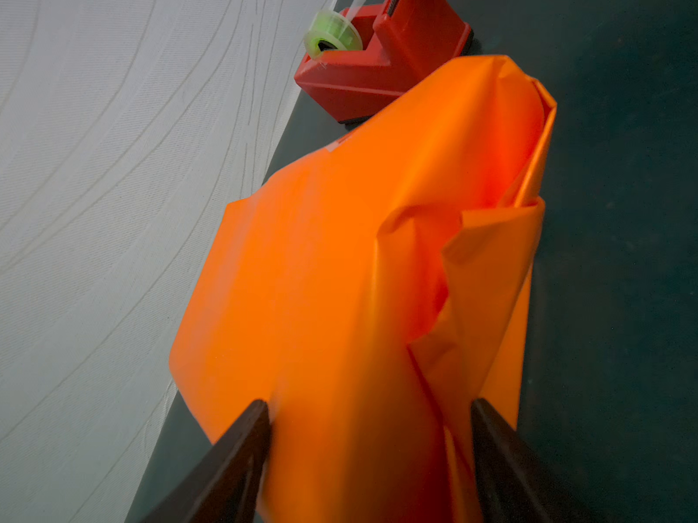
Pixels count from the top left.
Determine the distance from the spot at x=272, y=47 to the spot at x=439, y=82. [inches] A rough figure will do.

Around 21 inches, point to point.

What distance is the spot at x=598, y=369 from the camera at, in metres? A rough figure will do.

Roughly 0.10 metres.

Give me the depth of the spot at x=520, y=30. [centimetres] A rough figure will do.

Roughly 18 centimetres.

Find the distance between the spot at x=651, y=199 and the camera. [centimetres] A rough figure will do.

About 10 centimetres from the camera.

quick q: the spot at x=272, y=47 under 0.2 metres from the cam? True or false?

false

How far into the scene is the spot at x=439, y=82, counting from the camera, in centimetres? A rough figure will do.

That's 9 centimetres.

